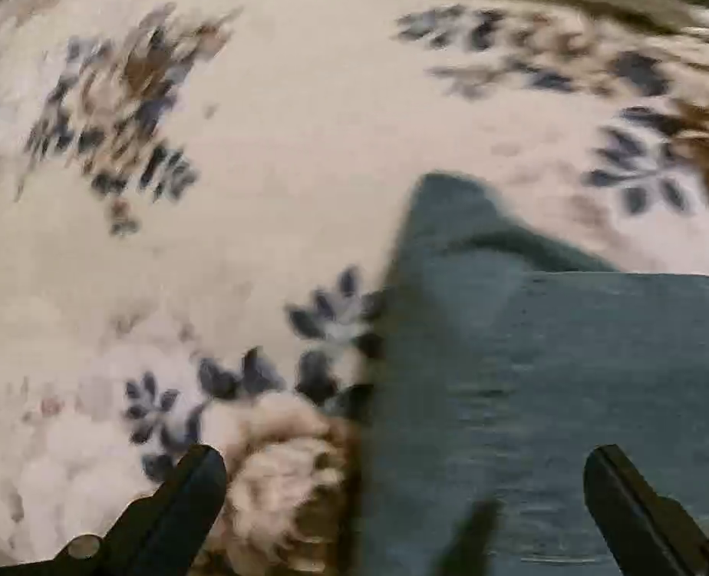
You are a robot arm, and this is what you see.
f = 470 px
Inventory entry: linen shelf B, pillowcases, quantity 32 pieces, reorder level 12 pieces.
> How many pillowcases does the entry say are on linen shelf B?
The entry lists 32 pillowcases.
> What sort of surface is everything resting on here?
Cream fabric with a floral print
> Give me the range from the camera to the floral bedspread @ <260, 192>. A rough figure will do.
Approximately 242 millimetres.
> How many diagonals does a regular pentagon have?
A regular pentagon has five diagonals.
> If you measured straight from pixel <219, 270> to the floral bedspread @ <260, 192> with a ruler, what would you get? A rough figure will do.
Approximately 48 millimetres.
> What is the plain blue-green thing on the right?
A piece of cloth
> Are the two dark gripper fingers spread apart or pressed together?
Spread apart
